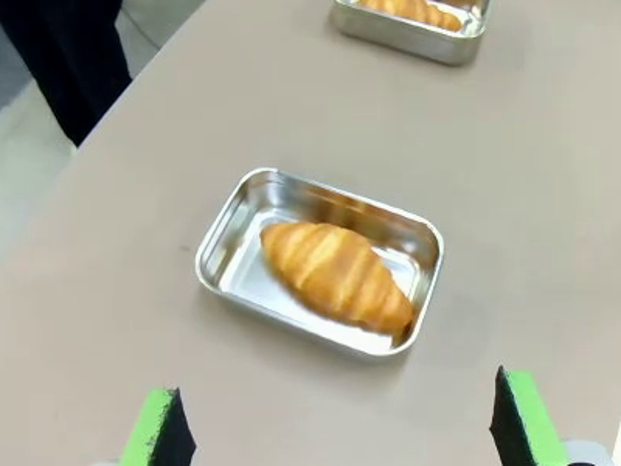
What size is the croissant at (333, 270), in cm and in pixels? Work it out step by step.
True size ≈ 12.3 cm
Edges: (293, 222), (386, 333)
Size in pixels = √((386 − 293)² + (333 − 222)²) = 145 px
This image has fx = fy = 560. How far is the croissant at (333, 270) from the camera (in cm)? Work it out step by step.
Distance = focal length × true size / size in pixels = 560 × 12.3 / 145 = 47.5 cm
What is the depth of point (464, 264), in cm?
51.2
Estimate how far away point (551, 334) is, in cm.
48.0
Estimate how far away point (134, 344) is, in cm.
45.9
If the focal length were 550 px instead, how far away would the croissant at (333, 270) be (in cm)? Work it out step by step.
Distance = focal length × true size / size in pixels = 550 × 12.3 / 145 = 46.7 cm
